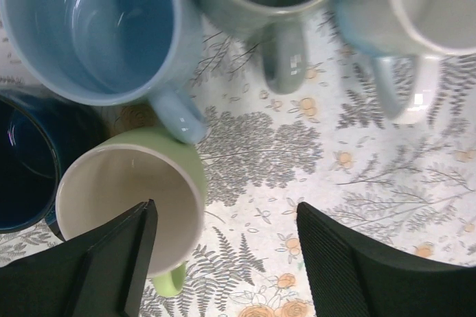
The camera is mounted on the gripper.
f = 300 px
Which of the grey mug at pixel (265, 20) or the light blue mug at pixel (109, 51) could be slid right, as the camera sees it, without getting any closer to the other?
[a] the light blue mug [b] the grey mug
b
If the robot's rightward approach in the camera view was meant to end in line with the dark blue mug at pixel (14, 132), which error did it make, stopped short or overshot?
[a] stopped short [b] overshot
b
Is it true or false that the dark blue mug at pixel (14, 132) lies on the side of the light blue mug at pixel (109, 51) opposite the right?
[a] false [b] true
b
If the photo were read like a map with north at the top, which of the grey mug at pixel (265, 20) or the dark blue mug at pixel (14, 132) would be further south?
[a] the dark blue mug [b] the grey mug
a
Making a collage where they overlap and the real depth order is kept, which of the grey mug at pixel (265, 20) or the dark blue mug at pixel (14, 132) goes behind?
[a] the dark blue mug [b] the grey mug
a
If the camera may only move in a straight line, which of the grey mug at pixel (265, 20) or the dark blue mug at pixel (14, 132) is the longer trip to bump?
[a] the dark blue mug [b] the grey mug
a
